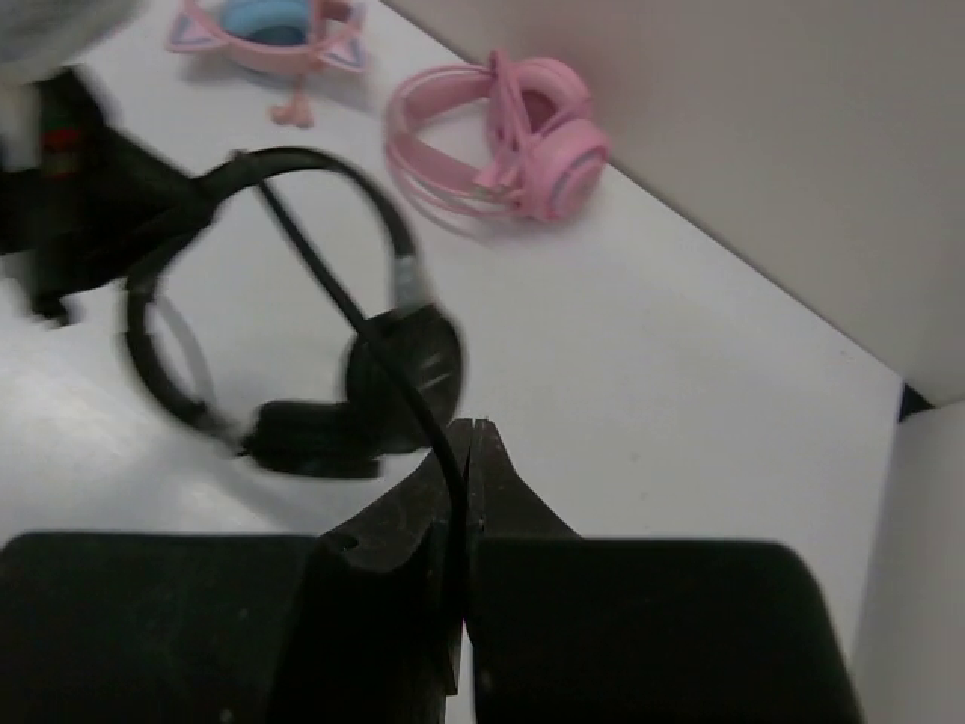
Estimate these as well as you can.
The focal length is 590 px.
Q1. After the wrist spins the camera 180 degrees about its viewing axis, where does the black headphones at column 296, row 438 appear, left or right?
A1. Right

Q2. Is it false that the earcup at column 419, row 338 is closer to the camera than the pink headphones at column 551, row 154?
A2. No

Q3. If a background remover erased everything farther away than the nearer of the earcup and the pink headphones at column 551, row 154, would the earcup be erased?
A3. No

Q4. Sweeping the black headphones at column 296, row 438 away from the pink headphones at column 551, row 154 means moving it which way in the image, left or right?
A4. Left

